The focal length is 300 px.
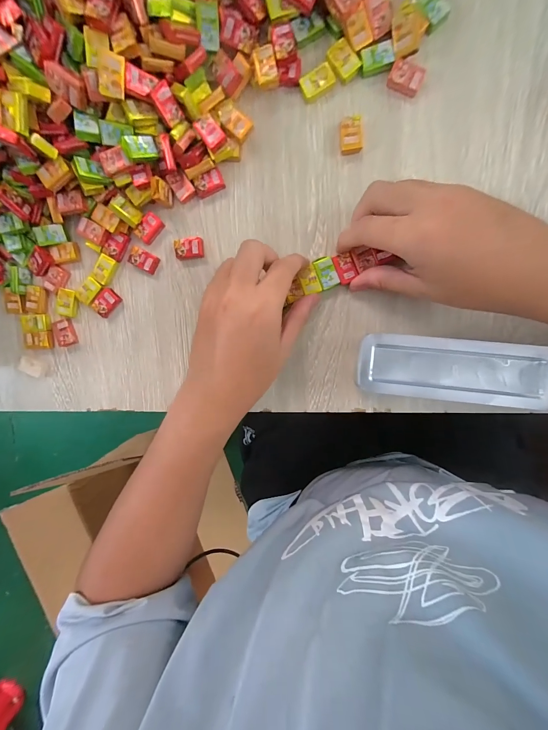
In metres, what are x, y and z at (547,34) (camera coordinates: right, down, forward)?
(0.215, -0.260, 0.235)

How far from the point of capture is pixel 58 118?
237 millimetres

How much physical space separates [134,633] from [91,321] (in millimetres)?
277

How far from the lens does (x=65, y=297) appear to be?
0.299 m

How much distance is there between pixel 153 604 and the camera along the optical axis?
0.842 ft

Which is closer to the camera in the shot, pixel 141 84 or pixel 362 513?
pixel 141 84

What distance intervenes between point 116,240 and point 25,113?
0.100 meters

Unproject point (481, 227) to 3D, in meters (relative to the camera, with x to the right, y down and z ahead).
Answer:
(0.133, -0.089, 0.192)

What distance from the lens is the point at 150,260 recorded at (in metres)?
0.284

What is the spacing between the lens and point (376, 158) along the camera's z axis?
258 millimetres

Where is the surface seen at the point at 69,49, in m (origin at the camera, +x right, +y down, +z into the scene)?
(-0.155, -0.239, 0.227)

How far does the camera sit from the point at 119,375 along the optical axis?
0.311 metres

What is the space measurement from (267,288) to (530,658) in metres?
0.269

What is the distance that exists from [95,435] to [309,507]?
1.210 m

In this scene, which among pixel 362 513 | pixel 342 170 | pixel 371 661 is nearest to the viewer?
pixel 371 661

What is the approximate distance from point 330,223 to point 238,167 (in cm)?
9.9

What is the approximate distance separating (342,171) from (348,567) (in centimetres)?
33.6

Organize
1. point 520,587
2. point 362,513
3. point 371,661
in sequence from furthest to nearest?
point 362,513
point 520,587
point 371,661

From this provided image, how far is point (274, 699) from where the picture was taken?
0.175 meters

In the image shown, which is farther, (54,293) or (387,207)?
(54,293)

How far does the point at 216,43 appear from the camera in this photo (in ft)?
0.788

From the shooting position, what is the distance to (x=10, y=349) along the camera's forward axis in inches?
12.65
